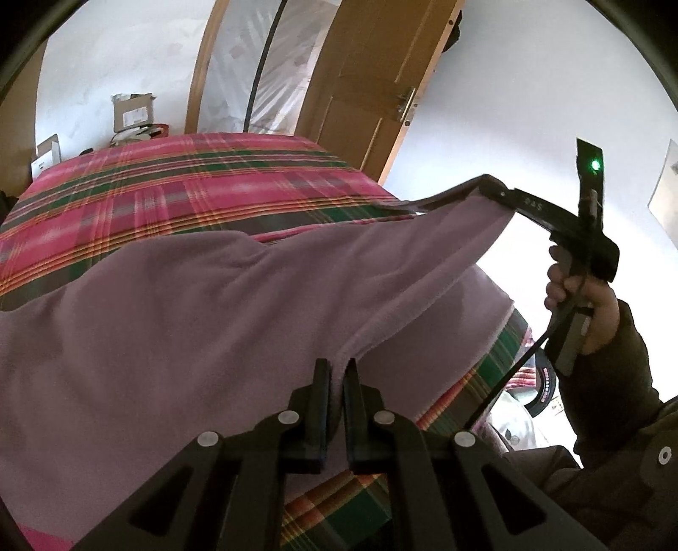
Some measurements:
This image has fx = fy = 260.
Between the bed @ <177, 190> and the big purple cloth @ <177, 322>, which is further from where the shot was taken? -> The bed, I'd say.
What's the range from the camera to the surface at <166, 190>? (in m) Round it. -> Looks like 0.28 m.
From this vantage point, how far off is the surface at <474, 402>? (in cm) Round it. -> The camera is 20 cm from the surface at <474, 402>.
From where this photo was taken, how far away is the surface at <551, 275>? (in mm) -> Estimated at 183 mm.
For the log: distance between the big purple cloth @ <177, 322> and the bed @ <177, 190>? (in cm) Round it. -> The distance is about 25 cm.
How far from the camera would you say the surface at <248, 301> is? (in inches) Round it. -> Close to 7 in.
